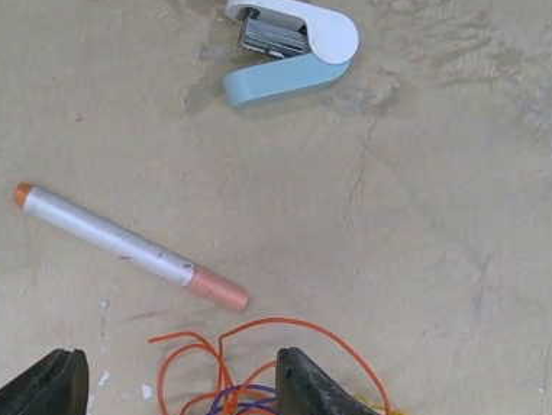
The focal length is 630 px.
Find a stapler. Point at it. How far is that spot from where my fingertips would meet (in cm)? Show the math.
Where the fingertips would meet: at (179, 362), depth ≈ 14.8 cm
Stapler: at (294, 32), depth ≈ 30.6 cm
Ahead = object depth - fingertip depth = 30.6 - 14.8 = 15.8 cm
Right of the fingertips ≈ 4.8 cm
Down from the fingertips ≈ -13.5 cm
Total distance = sqrt(ahead^2 + right^2 + down^2) = sqrt(15.8^2 + 4.8^2 + (-13.5)^2) = 21.3 cm
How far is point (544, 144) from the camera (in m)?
0.357
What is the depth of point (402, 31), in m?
0.341
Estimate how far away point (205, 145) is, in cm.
31.7
